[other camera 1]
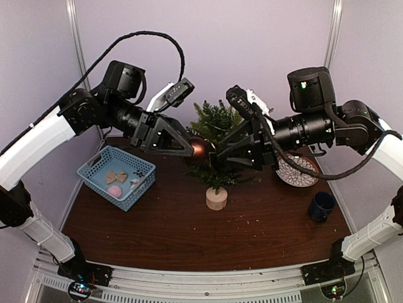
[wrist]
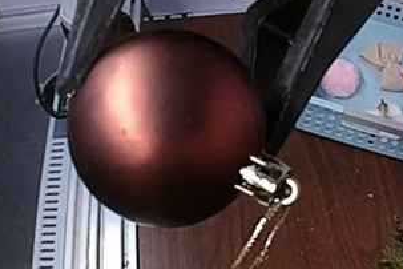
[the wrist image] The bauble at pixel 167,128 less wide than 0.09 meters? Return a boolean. True
